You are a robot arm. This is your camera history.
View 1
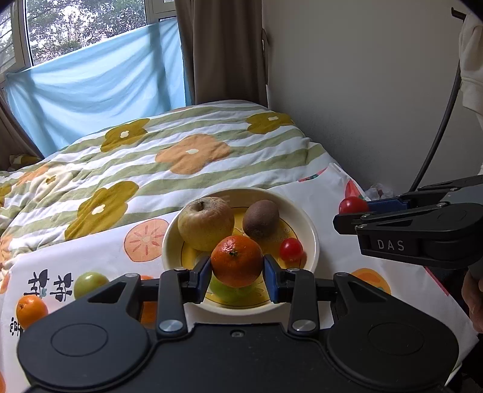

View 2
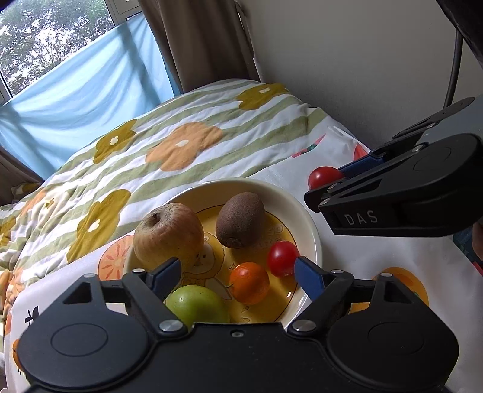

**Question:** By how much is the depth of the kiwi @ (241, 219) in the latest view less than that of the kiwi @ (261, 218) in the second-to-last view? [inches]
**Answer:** 3.1 in.

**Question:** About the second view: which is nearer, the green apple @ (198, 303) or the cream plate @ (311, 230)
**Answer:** The green apple.

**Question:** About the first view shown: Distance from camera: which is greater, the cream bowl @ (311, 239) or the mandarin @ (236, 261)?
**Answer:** The cream bowl.

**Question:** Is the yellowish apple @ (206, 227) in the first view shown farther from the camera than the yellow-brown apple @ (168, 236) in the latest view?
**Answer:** Yes.

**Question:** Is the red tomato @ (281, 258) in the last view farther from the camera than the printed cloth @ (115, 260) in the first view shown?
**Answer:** No.

